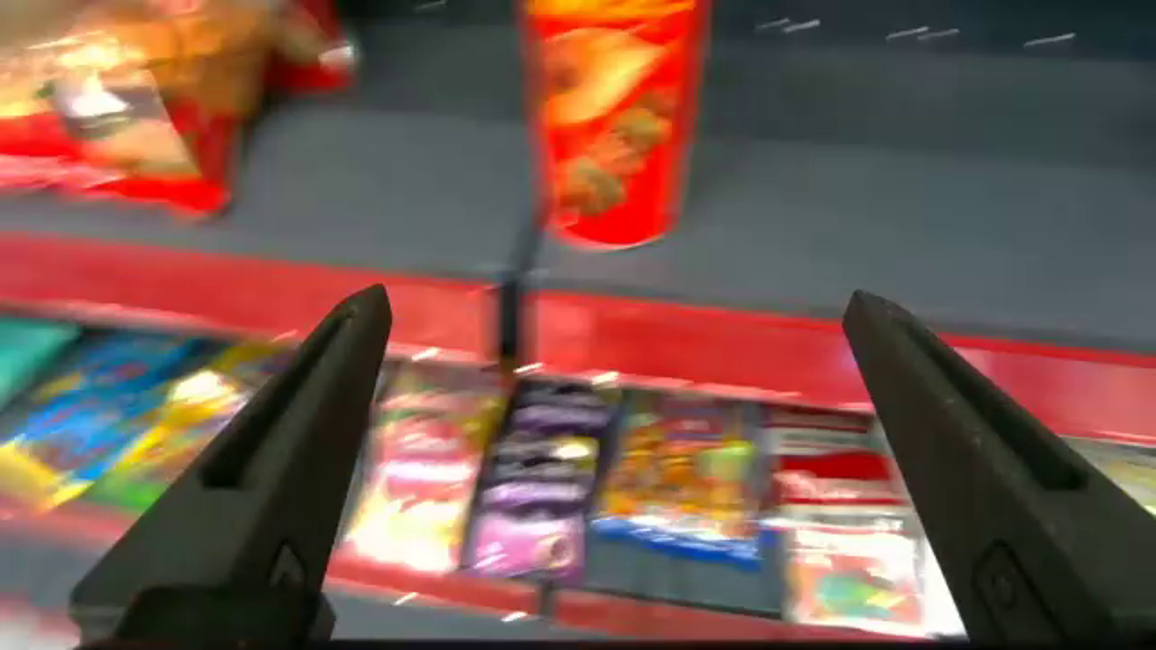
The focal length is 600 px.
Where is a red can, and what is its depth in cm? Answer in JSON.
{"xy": [615, 109], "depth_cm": 23.3}
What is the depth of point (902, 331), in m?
0.111
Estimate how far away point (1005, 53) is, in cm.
43.3
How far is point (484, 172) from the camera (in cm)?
32.7
